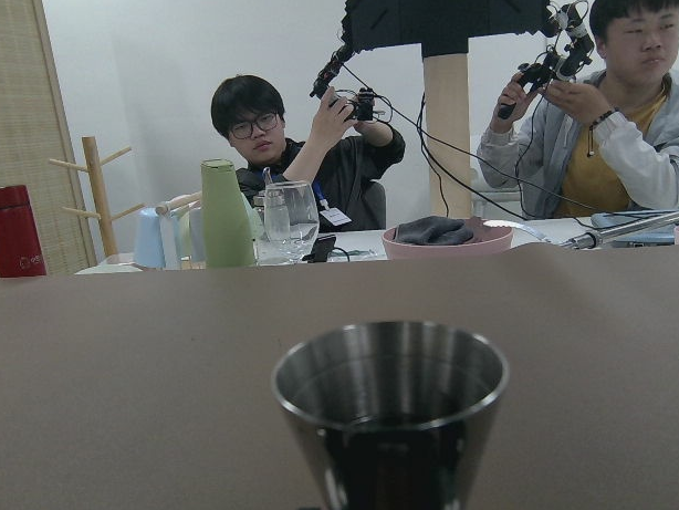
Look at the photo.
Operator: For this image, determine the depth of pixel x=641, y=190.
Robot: 121.1 cm.
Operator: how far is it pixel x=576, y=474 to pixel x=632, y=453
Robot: 3.4 cm.
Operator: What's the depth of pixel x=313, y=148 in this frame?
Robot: 132.0 cm.
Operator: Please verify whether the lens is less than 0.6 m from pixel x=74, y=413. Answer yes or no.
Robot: Yes.
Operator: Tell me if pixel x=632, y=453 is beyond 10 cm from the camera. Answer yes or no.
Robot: Yes.
